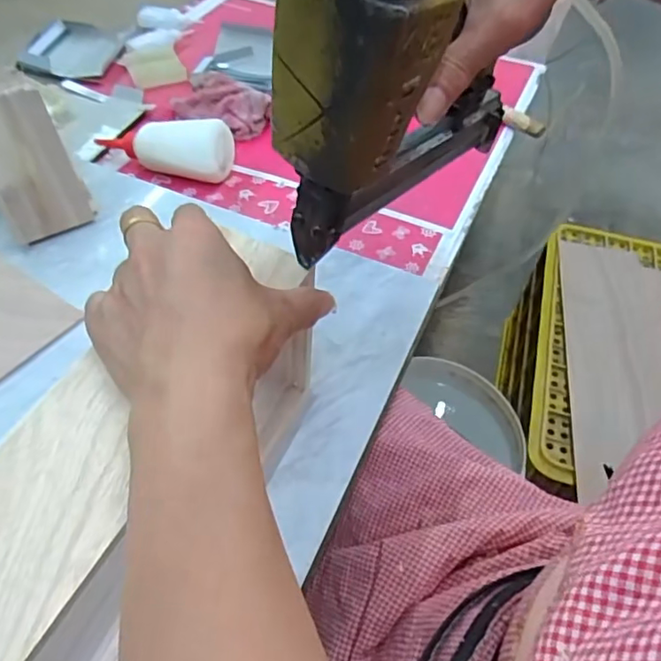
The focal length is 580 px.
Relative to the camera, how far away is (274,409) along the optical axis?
439mm

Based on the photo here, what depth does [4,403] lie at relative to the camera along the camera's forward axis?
1.425 feet

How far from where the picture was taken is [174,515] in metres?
0.188

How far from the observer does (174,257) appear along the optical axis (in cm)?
27.3

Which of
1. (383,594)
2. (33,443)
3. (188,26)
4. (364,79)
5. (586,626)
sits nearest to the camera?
(586,626)

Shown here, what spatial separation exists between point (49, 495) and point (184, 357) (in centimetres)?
8.8

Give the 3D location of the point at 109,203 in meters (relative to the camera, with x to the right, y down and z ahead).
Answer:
(-0.222, -0.127, 0.575)

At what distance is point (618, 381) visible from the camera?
3.466ft

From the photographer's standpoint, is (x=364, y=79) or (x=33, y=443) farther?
(x=33, y=443)

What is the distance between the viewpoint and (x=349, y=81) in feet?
0.737

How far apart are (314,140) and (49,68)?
2.274 feet

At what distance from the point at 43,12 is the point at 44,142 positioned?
0.517 m

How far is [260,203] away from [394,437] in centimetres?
28.3

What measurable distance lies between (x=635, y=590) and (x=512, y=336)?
1217mm

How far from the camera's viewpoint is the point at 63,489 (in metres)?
0.250

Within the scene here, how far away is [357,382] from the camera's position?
46.1 centimetres

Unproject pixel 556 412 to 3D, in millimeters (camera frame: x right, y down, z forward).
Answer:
(356, 130, 916)

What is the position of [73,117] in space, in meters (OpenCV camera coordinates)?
(-0.328, -0.272, 0.726)

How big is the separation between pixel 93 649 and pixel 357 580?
206 millimetres

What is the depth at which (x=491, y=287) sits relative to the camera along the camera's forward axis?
153.3 cm

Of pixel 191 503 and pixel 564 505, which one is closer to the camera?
pixel 191 503

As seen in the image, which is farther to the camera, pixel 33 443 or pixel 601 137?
pixel 601 137

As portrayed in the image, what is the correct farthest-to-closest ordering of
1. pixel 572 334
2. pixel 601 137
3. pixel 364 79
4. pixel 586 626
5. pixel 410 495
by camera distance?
pixel 601 137 → pixel 572 334 → pixel 410 495 → pixel 364 79 → pixel 586 626
